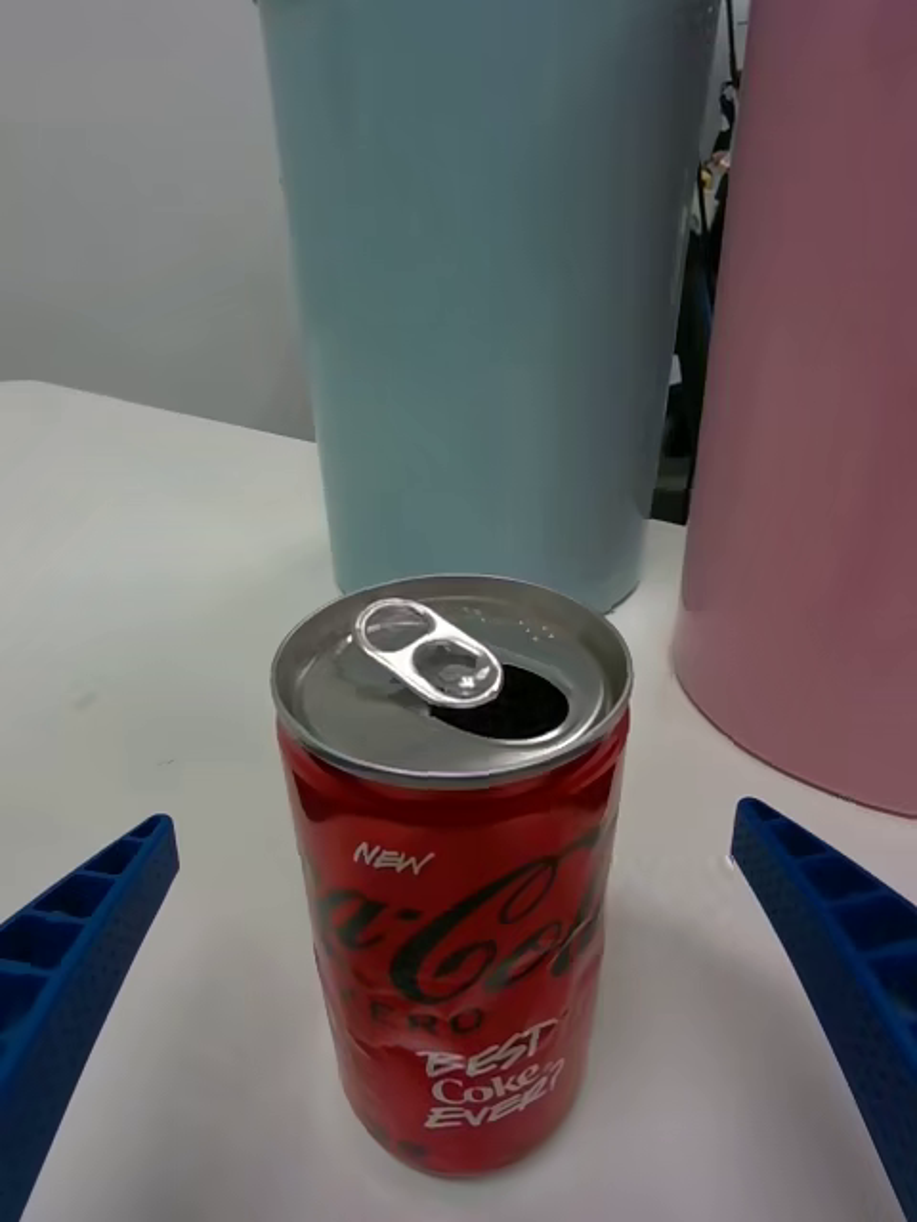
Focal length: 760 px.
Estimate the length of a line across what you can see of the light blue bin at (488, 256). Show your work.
True span ≈ 13.9 cm
Opposite edges: (300, 304), (677, 304)
Span in the image = 677 − 300 = 377 px
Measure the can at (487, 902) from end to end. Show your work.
True span ≈ 10.7 cm
Opposite edges: (434, 578), (529, 1150)
Span in the image = √((529 − 434)² + (1150 − 578)²) = 580 px
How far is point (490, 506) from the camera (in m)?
0.28
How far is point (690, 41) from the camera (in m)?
0.22
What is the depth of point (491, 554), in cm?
29.0
